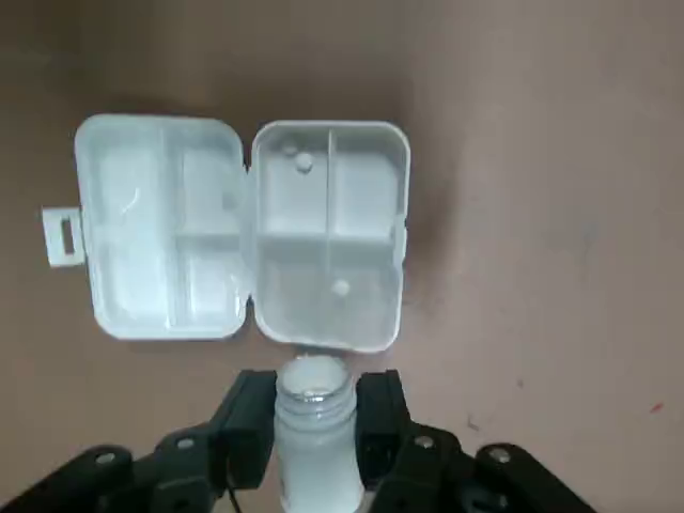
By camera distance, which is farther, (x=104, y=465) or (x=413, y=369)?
(x=413, y=369)

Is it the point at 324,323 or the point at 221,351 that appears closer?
the point at 324,323

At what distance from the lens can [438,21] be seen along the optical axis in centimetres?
18.9

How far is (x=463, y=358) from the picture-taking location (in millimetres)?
232

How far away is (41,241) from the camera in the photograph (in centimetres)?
22.7

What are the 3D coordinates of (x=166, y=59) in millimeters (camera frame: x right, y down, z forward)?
(-87, -98, 199)

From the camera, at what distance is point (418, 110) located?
19.9cm

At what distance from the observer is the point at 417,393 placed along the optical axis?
9.41 inches

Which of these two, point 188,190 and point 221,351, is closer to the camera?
point 188,190

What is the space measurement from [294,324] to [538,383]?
0.466 feet

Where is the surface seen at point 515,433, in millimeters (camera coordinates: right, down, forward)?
(100, 102, 242)

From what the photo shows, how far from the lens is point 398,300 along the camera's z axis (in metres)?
0.195

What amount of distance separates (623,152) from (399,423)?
17.7 cm

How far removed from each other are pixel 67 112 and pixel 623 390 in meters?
0.334

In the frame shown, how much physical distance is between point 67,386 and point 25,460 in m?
0.067

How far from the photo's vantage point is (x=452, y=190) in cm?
20.8

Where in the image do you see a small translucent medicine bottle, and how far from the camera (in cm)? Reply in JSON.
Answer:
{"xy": [311, 433], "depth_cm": 11.9}

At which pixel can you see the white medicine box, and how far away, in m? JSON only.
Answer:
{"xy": [252, 230], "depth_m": 0.204}

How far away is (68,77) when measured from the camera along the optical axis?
0.669ft
